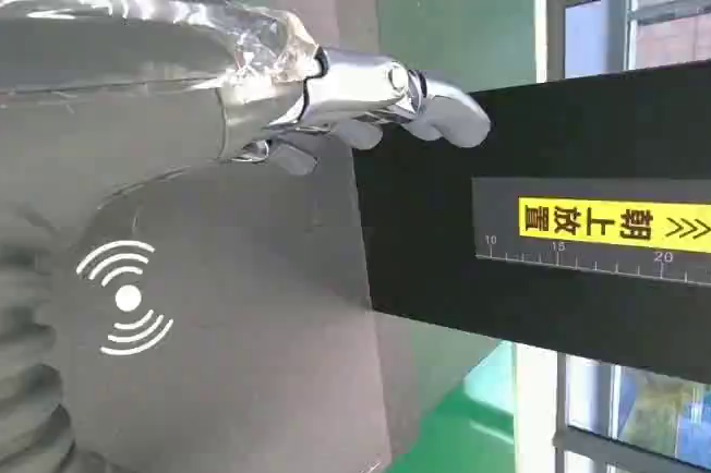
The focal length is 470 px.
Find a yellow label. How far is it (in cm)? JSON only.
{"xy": [636, 223], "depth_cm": 20.2}
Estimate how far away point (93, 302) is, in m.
0.19
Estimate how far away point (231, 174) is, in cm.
23.7
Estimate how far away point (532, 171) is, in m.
0.23
